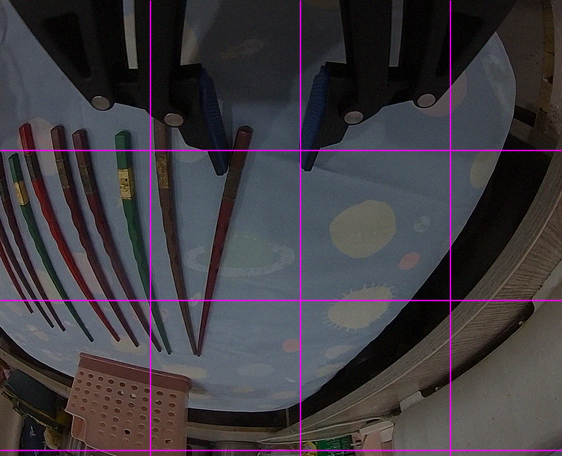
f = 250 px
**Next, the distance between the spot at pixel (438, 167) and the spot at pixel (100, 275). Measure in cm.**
25.8 cm

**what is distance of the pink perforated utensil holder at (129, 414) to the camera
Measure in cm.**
21.4 cm

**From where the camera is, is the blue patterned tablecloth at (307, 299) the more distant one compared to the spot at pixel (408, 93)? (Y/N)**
Y

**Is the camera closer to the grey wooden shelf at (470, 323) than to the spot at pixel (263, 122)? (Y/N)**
N

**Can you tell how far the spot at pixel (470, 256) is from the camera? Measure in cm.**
41.8 cm

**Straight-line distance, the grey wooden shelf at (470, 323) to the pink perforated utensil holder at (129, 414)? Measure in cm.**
39.1 cm

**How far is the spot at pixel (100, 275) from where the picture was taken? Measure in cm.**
16.0 cm

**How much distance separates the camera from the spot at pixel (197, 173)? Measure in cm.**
12.6 cm

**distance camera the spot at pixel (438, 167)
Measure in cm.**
13.5 cm

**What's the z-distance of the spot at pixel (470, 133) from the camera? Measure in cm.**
12.1 cm

